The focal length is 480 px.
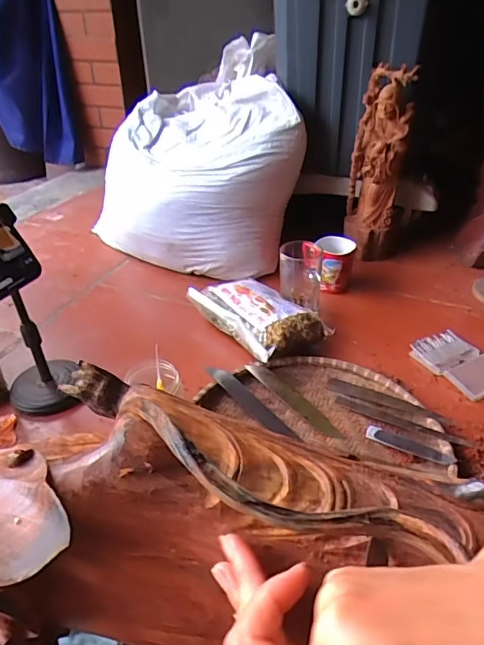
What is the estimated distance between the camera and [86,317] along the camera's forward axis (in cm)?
97.5

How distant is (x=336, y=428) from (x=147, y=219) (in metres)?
0.596

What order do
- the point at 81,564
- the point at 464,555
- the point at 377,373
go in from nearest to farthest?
the point at 464,555
the point at 81,564
the point at 377,373

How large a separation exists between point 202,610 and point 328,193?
3.312ft

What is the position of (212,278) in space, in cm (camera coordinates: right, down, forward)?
(-6.2, -9.2, 100.7)

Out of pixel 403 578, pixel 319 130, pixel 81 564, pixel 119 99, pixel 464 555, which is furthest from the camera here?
pixel 119 99

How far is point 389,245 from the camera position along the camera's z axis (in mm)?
1025

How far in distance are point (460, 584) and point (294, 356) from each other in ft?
1.945

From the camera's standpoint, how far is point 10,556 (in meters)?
0.229

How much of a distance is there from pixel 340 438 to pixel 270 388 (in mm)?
125

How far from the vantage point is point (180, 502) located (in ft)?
0.853

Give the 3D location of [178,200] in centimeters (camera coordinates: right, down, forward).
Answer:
(-12.5, -24.3, 95.6)

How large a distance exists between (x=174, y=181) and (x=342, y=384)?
0.562 m

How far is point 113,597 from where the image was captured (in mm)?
253

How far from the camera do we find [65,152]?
1.688 meters

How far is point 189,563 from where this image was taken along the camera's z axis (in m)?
0.251

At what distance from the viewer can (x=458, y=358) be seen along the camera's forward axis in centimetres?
76.8

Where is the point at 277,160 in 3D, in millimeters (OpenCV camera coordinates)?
(70, -324, 961)

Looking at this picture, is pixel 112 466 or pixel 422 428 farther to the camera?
pixel 422 428

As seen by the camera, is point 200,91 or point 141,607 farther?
point 200,91

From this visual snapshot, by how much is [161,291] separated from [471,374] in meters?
0.602

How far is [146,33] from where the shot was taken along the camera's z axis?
58.85 inches

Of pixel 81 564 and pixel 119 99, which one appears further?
pixel 119 99
